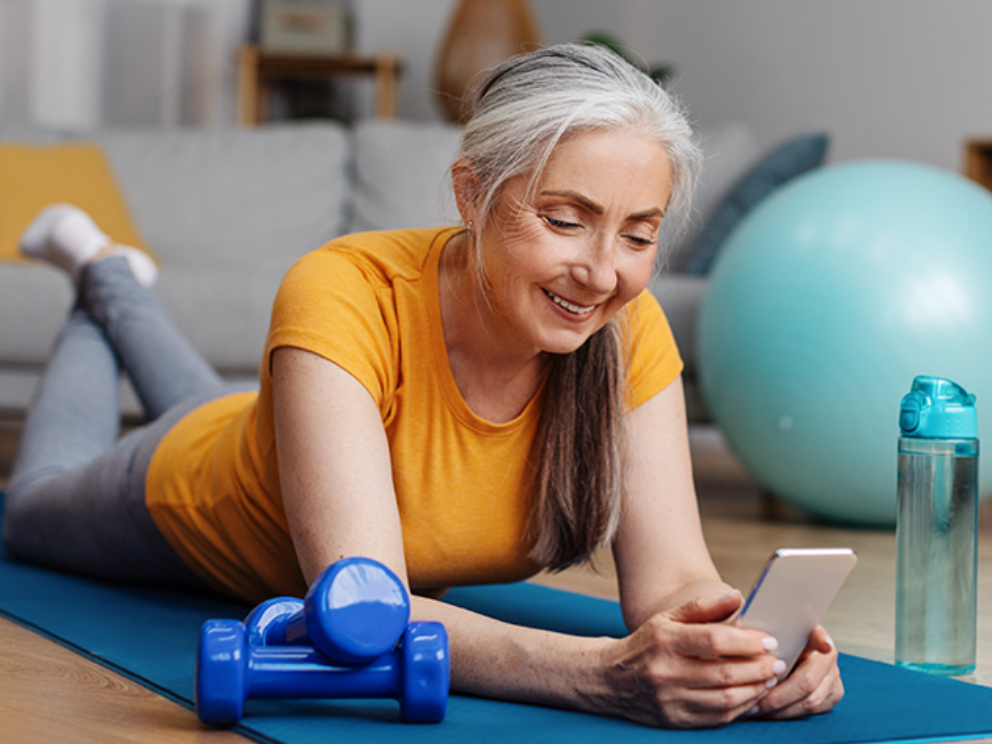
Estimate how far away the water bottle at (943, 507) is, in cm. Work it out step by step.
Opposite edges: (939, 377), (935, 672)
Physical size ≈ 28.6 cm
Apparent size = √((939 - 935)² + (672 - 377)²) = 295 px
Focal length ≈ 1320 px
Depth = focal length × physical size / apparent size = 1320 × 28.6 / 295 = 128.0 cm
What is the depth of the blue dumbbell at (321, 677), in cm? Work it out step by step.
Opposite edges: (196, 671), (449, 671)
Physical size ≈ 20.0 cm
Apparent size = 449 - 196 = 253 px
Depth = focal length × physical size / apparent size = 1320 × 20.0 / 253 = 104.3 cm
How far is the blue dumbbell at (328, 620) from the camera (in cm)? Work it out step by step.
Opposite edges: (252, 644), (388, 569)
Physical size ≈ 11.9 cm
Apparent size = √((388 - 252)² + (644 - 569)²) = 155 px
Depth = focal length × physical size / apparent size = 1320 × 11.9 / 155 = 101.3 cm
